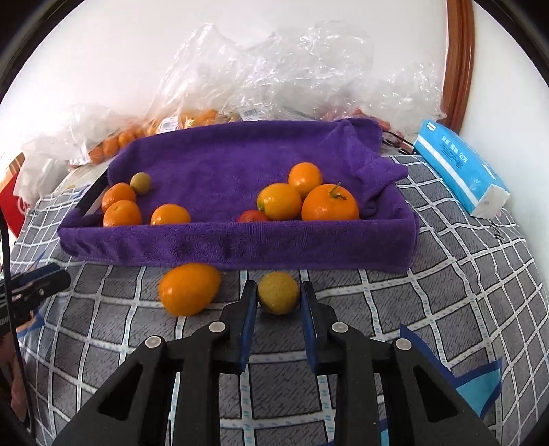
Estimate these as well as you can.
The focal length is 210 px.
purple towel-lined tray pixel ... 240,243
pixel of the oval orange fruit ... 189,288
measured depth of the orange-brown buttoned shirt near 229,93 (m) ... Not found.
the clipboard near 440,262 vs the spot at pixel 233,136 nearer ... No clipboard in this image.
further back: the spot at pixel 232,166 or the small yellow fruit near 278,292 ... spot at pixel 232,166
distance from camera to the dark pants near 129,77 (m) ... No dark pants visible.
